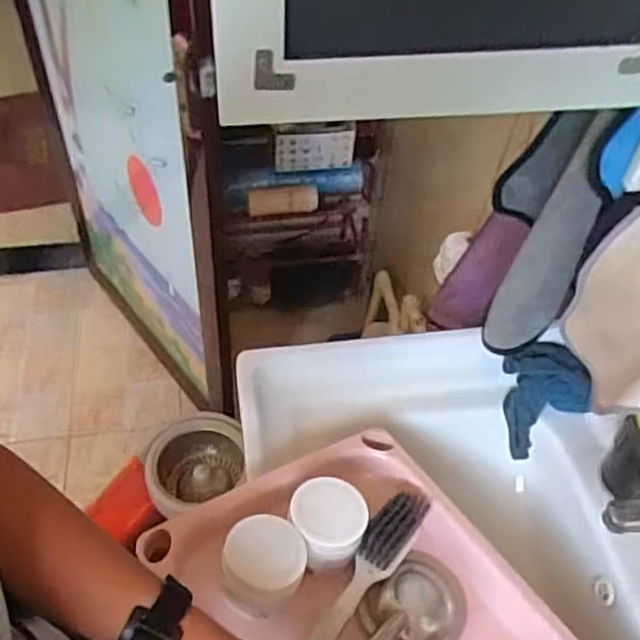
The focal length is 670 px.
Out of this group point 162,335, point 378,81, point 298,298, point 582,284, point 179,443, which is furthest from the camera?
point 298,298

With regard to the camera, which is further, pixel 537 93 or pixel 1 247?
pixel 1 247

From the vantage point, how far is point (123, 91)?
121.1 cm

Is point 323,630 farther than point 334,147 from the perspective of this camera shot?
No

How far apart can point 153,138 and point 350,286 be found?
37.23 inches

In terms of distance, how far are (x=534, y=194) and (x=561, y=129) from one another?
3.53 inches

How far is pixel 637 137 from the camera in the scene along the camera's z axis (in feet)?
2.015

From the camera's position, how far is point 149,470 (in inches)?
56.75

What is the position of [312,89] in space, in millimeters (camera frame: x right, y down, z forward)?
(-8, -168, 517)

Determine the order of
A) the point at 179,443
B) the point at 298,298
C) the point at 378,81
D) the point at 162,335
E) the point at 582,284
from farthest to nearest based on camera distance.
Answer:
the point at 298,298 > the point at 162,335 > the point at 179,443 > the point at 582,284 > the point at 378,81

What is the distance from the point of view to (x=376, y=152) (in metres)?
1.660

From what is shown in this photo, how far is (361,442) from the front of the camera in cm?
68.5

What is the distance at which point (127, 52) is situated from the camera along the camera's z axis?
44.52 inches

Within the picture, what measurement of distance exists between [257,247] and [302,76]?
1482mm

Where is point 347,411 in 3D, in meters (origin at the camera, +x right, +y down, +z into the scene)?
(0.031, 0.107, 0.782)

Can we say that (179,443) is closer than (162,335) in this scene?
Yes

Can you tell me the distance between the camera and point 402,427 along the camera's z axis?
0.774 metres

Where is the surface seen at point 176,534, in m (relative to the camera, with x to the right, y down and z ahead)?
(-0.130, 0.194, 0.584)

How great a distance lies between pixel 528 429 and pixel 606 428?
0.077 metres

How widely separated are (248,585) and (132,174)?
1056 millimetres

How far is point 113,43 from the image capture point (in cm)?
115.1

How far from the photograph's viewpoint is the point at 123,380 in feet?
5.894

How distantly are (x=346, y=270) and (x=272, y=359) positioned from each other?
1.277 meters
